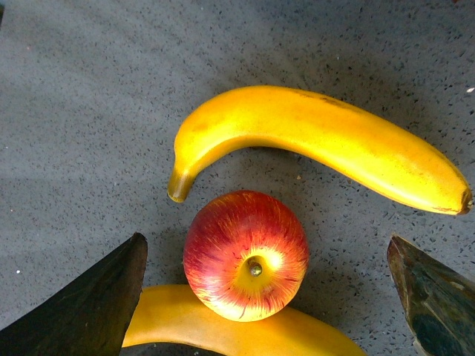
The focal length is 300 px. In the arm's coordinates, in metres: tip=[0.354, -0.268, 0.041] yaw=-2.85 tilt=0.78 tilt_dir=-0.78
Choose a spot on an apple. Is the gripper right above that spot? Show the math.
Apple: at (246, 254)
Going straight down, the gripper lands at: (302, 238)
Gap right in the image ≈ -0.025 m
Gap up in the image ≈ -0.008 m
Image right, in the arm's axes = (cos(yaw), sin(yaw)) = (cos(-2.85), sin(-2.85)) = (-0.958, -0.287)
Image up, in the arm's axes = (-sin(yaw), cos(yaw)) = (0.287, -0.958)
Move = gap right × image right + gap up × image up = -0.025 × (-0.958, -0.287) + (-0.008) × (0.287, -0.958) = (0.022, 0.015) m
Target = tip + move = (0.354, -0.268) + (0.022, 0.015) = (0.376, -0.253) m
Length of the move = √(0.022² + 0.015²) = 0.027 m
Lined up (within 0.02 m)? 0.027 ≥ 0.02, so no
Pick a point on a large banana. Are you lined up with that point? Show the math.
Large banana: at (314, 125)
Going straight down, the gripper lands at: (302, 238)
Gap right in the image ≈ 0.008 m
Gap up in the image ≈ 0.064 m
Image right, in the arm's axes = (cos(yaw), sin(yaw)) = (cos(-2.85), sin(-2.85)) = (-0.958, -0.287)
Image up, in the arm's axes = (-sin(yaw), cos(yaw)) = (0.287, -0.958)
Move = gap right × image right + gap up × image up = 0.008 × (-0.958, -0.287) + 0.064 × (0.287, -0.958) = (0.011, -0.064) m
Target = tip + move = (0.354, -0.268) + (0.011, -0.064) = (0.365, -0.332) m
Length of the move = √(0.011² + (-0.064)²) = 0.065 m
Lined up (within 0.02 m)? 0.065 ≥ 0.02, so no
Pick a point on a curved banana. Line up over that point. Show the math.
Curved banana: at (171, 314)
Going straight down, the gripper lands at: (302, 238)
Gap right in the image ≈ -0.092 m
Gap up in the image ≈ -0.055 m
Image right, in the arm's axes = (cos(yaw), sin(yaw)) = (cos(-2.85), sin(-2.85)) = (-0.958, -0.287)
Image up, in the arm's axes = (-sin(yaw), cos(yaw)) = (0.287, -0.958)
Move = gap right × image right + gap up × image up = -0.092 × (-0.958, -0.287) + (-0.055) × (0.287, -0.958) = (0.072, 0.079) m
Target = tip + move = (0.354, -0.268) + (0.072, 0.079) = (0.426, -0.189) m
Length of the move = √(0.072² + 0.079²) = 0.107 m
Lined up before moving (within 0.02 m)? 0.107 ≥ 0.02, so no
